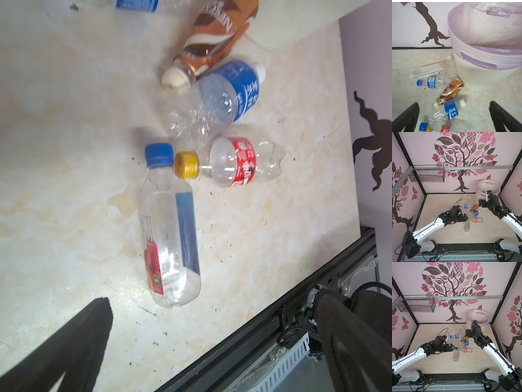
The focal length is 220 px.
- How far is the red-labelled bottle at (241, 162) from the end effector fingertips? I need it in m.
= 0.193
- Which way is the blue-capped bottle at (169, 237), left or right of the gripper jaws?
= left
